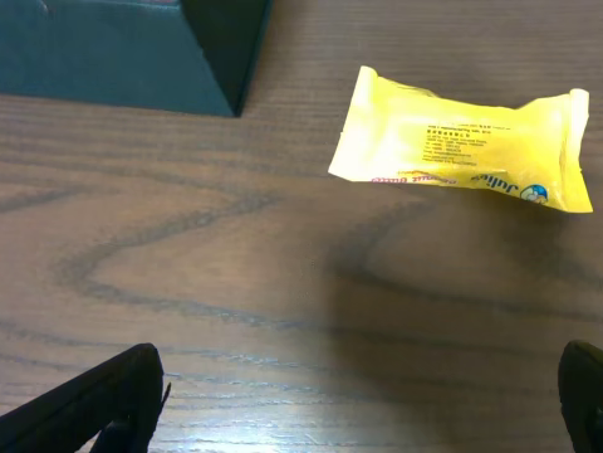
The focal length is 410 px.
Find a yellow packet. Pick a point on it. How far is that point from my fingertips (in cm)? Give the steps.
Where the fingertips would meet: pixel (353, 374), depth ≈ 9.5 cm
Yellow packet: pixel (421, 139), depth ≈ 20.3 cm
Ahead = object depth - fingertip depth = 20.3 - 9.5 = 10.8 cm
Right of the fingertips ≈ 3.4 cm
Down from the fingertips ≈ -7.7 cm
Distance = √(ahead² + right² + down²) = √(10.8² + 3.4² + (-7.7)²) = 13.7 cm
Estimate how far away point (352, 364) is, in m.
0.19
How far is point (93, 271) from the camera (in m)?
0.21
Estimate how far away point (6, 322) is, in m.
0.20
